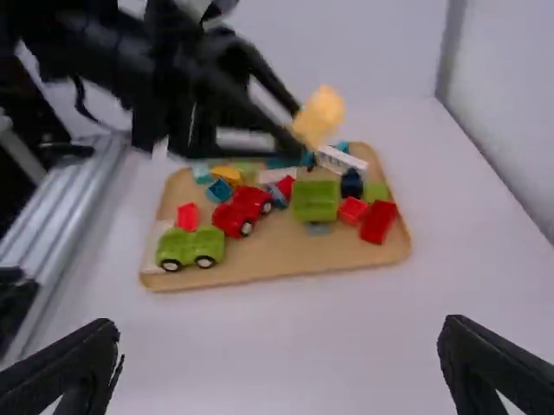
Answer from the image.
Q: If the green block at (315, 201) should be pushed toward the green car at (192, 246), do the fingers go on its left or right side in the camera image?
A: Right
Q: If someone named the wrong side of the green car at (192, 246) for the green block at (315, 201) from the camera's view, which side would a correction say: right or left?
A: Right
